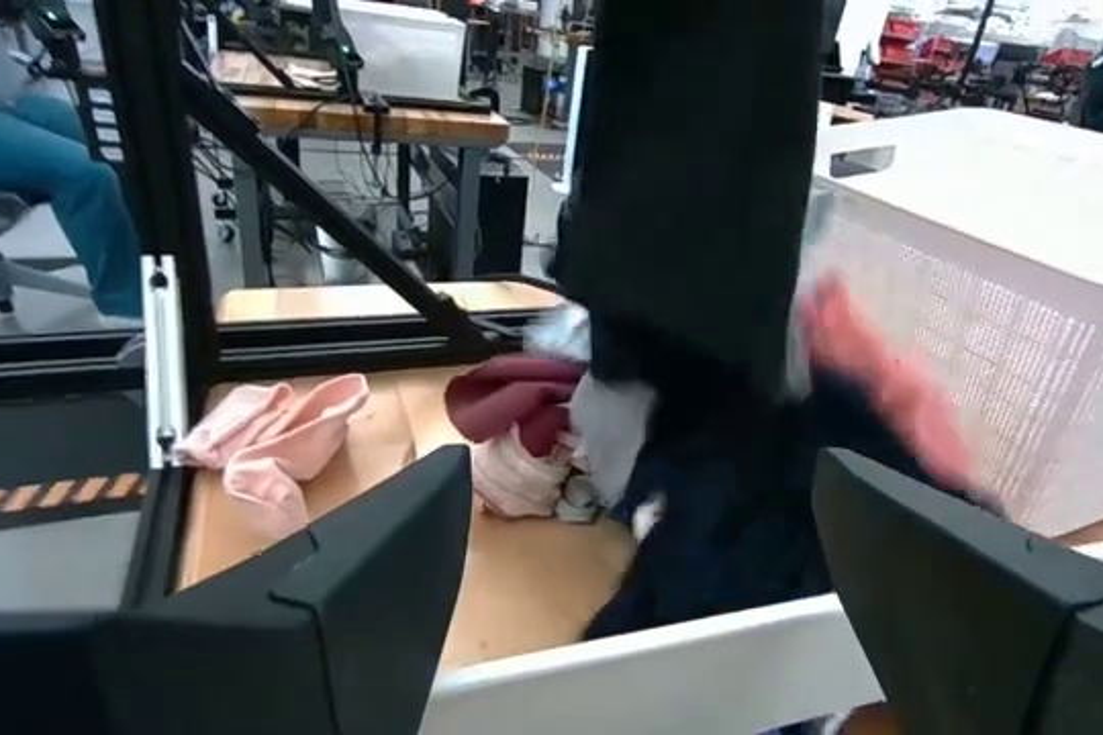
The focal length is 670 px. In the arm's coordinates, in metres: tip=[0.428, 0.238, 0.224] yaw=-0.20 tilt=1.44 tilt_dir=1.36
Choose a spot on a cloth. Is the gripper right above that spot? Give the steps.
Cloth: pixel (291, 450)
Where the gripper would land: below the picture
Offset right in the picture ≈ -0.180 m
Offset up in the picture ≈ 0.248 m
Picture right, in the arm's axes = (cos(yaw), sin(yaw)) = (cos(-0.20), sin(-0.20)) = (0.980, -0.199)
Picture up, in the arm's axes = (-sin(yaw), cos(yaw)) = (0.199, 0.980)
Move = offset right · picture right + offset up · picture up = -0.180 · (0.980, -0.199) + 0.248 · (0.199, 0.980) = (-0.127, 0.279) m
Target = tip + move = (0.428, 0.238) + (-0.127, 0.279) = (0.301, 0.517) m
Length of the move = √((-0.127)² + 0.279²) = 0.307 m
Lined up (within 0.02 m)? 0.307 ≥ 0.02, so no
